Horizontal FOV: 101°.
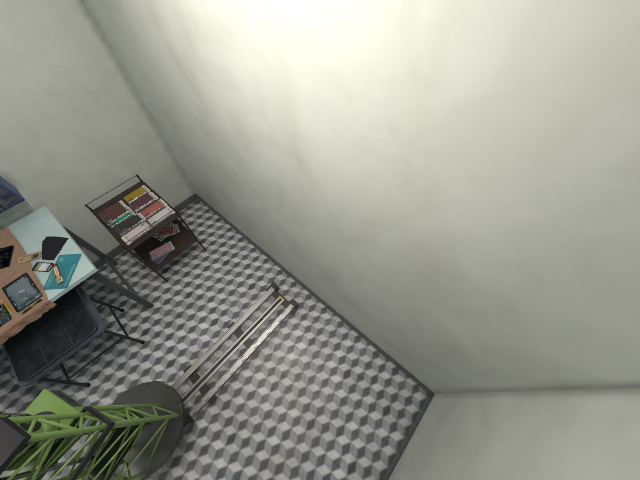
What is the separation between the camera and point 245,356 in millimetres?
1958

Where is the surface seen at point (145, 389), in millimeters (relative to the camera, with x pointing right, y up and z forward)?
(-1098, -941, 1650)

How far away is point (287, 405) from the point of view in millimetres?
1836

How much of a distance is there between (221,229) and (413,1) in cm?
242.8

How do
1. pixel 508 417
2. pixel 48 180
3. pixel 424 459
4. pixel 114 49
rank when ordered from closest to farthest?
1. pixel 508 417
2. pixel 424 459
3. pixel 114 49
4. pixel 48 180

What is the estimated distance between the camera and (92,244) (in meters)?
2.193

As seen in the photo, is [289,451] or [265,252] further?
[265,252]

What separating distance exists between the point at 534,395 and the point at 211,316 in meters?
2.052

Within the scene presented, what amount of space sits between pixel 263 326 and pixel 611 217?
204.6 cm

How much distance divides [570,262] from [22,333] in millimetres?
2588

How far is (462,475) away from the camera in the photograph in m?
1.036

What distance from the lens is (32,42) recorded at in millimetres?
1351

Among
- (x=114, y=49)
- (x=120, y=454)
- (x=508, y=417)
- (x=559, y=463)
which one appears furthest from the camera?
(x=114, y=49)

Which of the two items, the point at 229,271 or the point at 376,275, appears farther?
the point at 229,271

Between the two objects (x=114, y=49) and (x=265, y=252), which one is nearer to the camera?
(x=114, y=49)

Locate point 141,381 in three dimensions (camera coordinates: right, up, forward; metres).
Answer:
(-1.293, -1.025, 1.900)

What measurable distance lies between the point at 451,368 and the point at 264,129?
4.788 ft

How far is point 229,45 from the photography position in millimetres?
847

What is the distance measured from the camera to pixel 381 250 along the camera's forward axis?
105.4 centimetres

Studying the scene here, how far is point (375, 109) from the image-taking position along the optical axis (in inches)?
25.38

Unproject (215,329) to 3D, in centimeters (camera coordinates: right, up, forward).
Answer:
(-83.4, -71.4, 209.3)

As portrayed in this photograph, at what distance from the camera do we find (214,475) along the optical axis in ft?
5.385

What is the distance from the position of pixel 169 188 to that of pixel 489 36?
2.638 m
